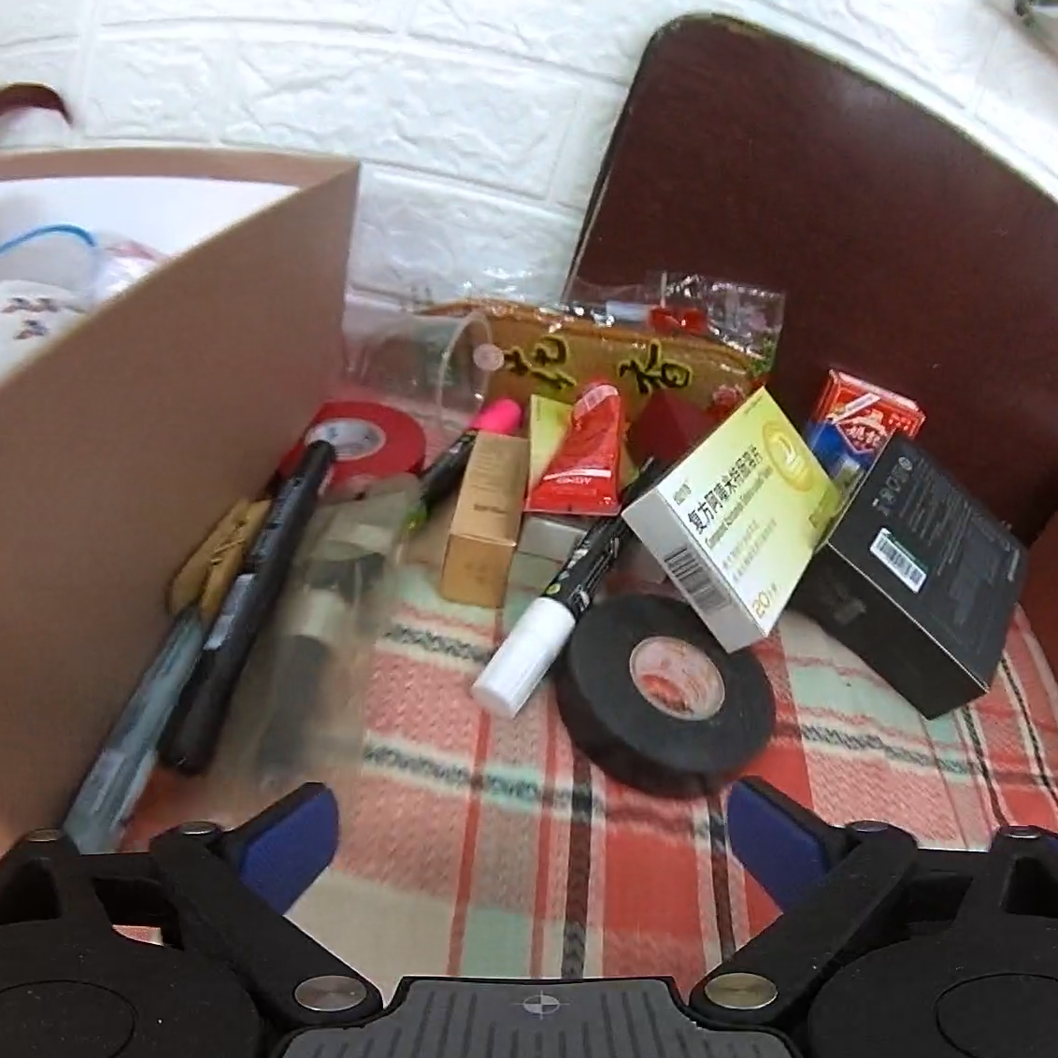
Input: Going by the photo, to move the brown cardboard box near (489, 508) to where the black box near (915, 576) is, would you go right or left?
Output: right
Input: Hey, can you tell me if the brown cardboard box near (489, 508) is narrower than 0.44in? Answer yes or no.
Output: no
